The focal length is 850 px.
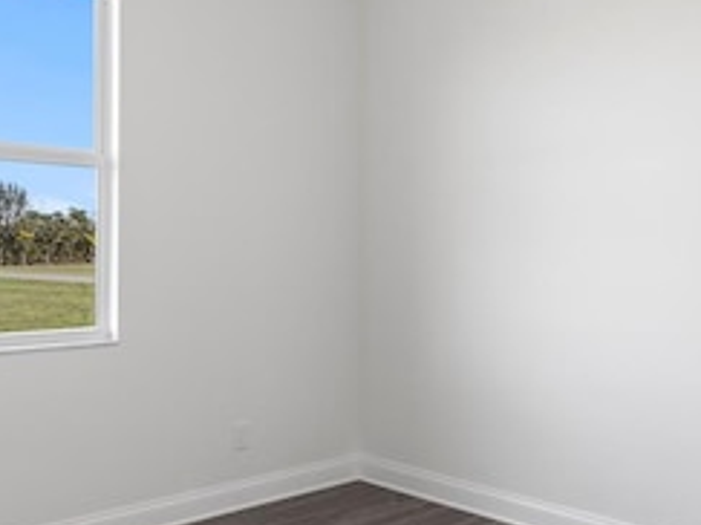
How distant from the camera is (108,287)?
3.72 metres

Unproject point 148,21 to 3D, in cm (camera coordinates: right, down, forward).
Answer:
(-89, -106, 376)

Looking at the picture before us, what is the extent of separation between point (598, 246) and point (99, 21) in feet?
7.73

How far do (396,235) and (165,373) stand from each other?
1.40 metres

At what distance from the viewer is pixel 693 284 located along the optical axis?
3.27m

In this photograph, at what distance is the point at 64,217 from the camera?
3.64 metres

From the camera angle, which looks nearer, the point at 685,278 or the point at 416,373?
the point at 685,278

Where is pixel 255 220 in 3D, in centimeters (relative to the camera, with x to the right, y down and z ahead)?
(-47, -21, 419)

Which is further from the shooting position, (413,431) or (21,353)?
(413,431)

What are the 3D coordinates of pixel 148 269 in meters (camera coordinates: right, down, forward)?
(-0.89, 0.03, 3.79)

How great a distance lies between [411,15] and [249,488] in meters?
2.51

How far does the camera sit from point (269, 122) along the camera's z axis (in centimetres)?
423

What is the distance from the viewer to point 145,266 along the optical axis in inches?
149

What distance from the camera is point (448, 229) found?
4.21 meters

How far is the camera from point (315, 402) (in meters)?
4.46

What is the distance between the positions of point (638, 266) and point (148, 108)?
2.20m

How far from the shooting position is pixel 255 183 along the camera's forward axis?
4.18m

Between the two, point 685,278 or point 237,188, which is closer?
point 685,278

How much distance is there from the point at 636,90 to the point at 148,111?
2.08 m

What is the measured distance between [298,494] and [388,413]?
63 centimetres

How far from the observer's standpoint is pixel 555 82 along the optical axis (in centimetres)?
375
